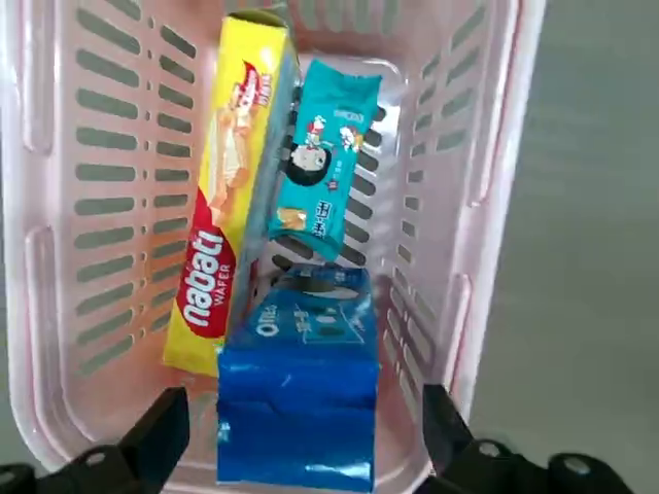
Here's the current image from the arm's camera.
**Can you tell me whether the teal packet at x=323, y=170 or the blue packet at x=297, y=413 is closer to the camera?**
The blue packet

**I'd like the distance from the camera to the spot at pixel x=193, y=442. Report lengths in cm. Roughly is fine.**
21cm

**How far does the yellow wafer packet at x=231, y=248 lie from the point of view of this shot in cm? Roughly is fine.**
22cm

